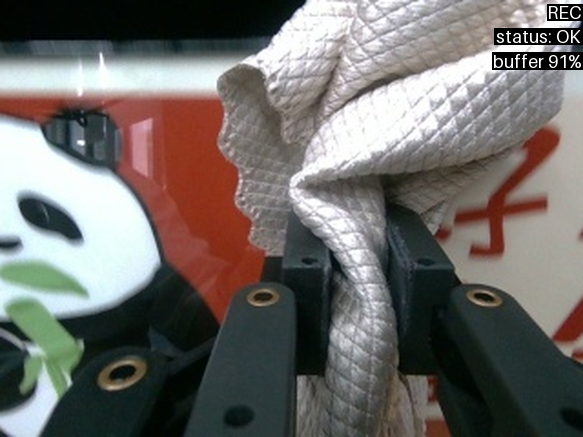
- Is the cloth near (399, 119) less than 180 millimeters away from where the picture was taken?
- yes
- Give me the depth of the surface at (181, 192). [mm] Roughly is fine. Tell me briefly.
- Looks like 117 millimeters.
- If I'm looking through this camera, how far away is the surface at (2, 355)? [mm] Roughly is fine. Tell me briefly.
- It's 136 millimeters away.
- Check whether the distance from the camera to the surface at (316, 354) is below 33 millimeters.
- no
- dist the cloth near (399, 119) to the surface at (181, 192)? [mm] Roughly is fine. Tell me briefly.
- Just about 69 millimeters.
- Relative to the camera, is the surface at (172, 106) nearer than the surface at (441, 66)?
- no
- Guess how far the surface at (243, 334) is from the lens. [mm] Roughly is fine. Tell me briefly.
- About 62 millimeters from the camera.
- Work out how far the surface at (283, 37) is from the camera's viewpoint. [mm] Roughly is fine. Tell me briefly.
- 74 millimeters.
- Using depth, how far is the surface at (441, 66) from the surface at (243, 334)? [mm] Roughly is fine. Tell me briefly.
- Close to 61 millimeters.
